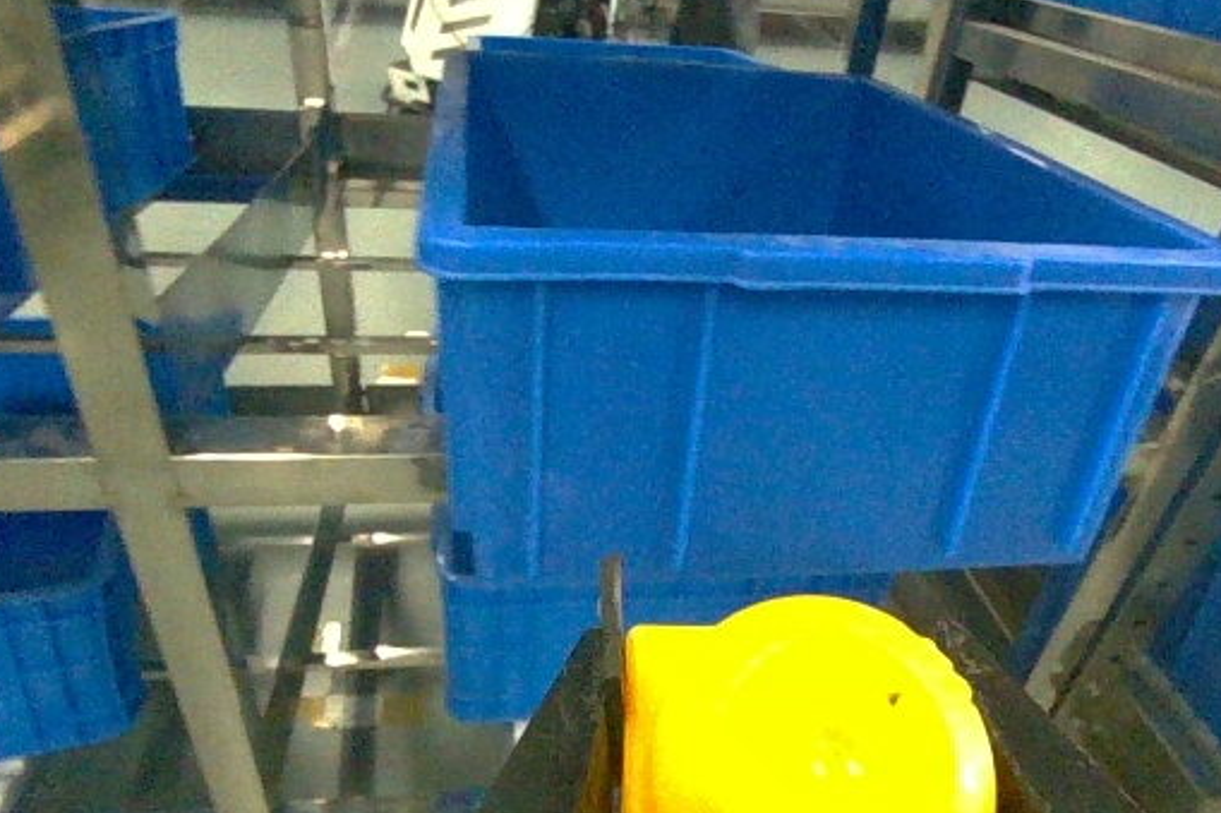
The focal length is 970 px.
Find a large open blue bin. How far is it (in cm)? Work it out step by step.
Location: (826, 368)
Opposite edges: (441, 315), (1194, 303)
Apparent size = √((1194 − 441)² + (315 − 303)²) = 753 px
Real size ≈ 33.0 cm
Distance from the camera = focal length × real size / apparent size = 970 × 33.0 / 753 = 42.5 cm
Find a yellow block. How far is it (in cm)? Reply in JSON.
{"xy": [814, 802], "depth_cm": 6.7}
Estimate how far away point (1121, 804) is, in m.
0.07
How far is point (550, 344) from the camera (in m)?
0.38
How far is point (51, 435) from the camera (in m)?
0.54
